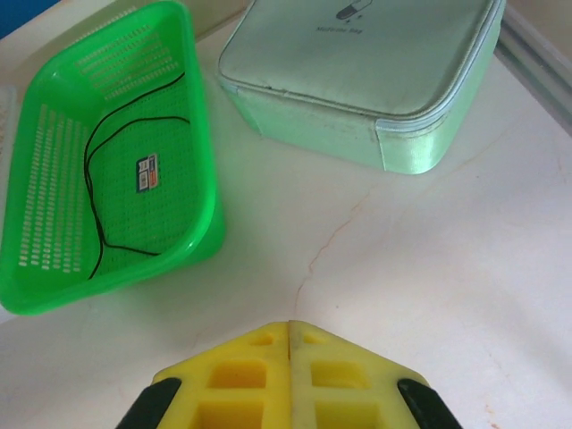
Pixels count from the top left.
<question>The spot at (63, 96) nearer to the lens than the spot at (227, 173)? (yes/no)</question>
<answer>no</answer>
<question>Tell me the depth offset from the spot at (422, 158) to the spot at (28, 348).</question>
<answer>11.6cm</answer>
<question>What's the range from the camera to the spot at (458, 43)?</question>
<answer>29.1cm</answer>
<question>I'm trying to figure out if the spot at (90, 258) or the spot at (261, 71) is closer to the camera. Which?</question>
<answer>the spot at (261, 71)</answer>
